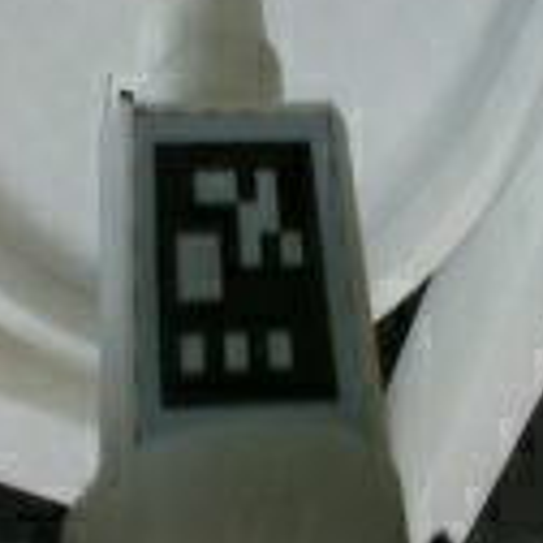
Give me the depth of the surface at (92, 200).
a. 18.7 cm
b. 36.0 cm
a
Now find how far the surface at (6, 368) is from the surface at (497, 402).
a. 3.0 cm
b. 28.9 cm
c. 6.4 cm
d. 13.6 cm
d
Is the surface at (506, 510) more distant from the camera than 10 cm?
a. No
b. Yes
b
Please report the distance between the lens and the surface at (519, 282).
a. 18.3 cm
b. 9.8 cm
a
